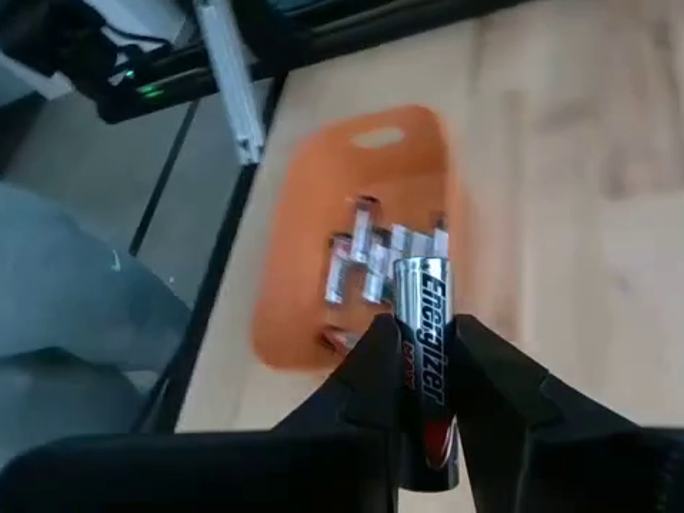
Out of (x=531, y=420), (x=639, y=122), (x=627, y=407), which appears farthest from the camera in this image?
(x=639, y=122)

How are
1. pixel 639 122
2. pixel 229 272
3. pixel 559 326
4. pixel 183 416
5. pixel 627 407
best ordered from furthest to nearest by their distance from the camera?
1. pixel 229 272
2. pixel 183 416
3. pixel 639 122
4. pixel 559 326
5. pixel 627 407

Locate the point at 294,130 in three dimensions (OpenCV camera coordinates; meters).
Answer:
(-0.041, -0.114, 0.429)

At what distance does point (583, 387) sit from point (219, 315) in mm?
262

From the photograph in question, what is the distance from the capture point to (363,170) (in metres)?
0.32

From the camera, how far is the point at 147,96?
58.3cm

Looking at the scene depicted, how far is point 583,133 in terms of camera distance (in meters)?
0.27

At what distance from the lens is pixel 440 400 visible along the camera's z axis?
0.292 ft

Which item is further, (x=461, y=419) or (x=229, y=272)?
(x=229, y=272)

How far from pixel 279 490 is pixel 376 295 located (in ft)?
0.81

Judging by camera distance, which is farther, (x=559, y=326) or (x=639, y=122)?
(x=639, y=122)

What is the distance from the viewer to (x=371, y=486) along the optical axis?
1.50 inches

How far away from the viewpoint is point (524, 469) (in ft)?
0.19

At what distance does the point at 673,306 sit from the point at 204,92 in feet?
1.71

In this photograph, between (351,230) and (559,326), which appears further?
(351,230)

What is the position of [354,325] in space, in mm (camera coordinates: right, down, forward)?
(9, 42, 288)

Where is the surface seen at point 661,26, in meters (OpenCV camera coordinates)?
(0.204, -0.147, 0.276)

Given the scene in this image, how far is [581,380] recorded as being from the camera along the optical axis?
0.21 metres

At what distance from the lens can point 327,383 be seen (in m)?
0.07

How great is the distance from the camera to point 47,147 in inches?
101.50

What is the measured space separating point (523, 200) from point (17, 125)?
3.51 m

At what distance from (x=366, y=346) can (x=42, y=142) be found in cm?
310.7

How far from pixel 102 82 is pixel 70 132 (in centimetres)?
229.0
